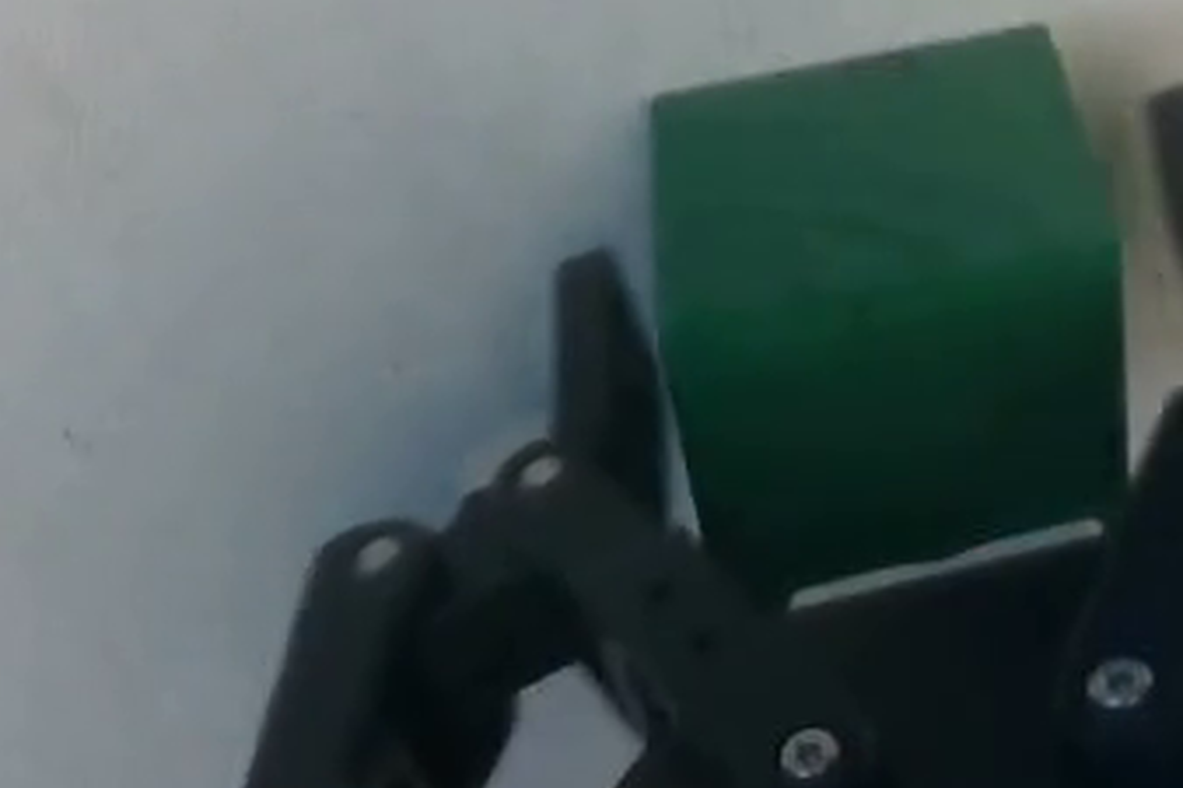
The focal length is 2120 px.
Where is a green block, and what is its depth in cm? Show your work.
Location: (887, 232)
Endpoints: (666, 356), (1119, 265)
Size in the image = √((1119 − 666)² + (356 − 265)²) = 462 px
Actual size ≈ 4.9 cm
Depth = focal length × actual size / size in the image = 2120 × 4.9 / 462 = 22.5 cm
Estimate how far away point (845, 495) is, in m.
0.24
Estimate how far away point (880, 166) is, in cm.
24.5
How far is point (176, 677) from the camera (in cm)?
32.1
